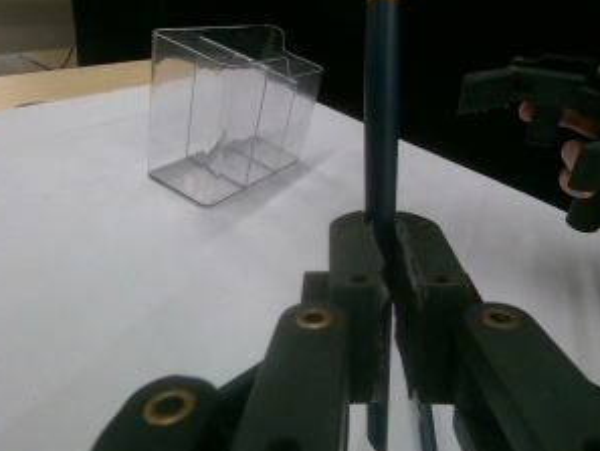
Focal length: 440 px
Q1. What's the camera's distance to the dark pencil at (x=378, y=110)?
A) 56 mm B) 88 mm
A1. B

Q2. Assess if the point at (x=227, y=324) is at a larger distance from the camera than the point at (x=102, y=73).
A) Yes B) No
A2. B

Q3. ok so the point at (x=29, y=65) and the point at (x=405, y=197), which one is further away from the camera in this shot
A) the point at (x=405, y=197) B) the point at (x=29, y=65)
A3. B

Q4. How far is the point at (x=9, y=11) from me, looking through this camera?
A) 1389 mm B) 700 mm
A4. A

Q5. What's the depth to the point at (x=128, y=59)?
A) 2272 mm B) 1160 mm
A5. B

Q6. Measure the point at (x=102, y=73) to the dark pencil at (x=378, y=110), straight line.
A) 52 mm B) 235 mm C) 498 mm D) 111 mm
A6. C

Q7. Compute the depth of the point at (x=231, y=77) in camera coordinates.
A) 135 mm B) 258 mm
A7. B

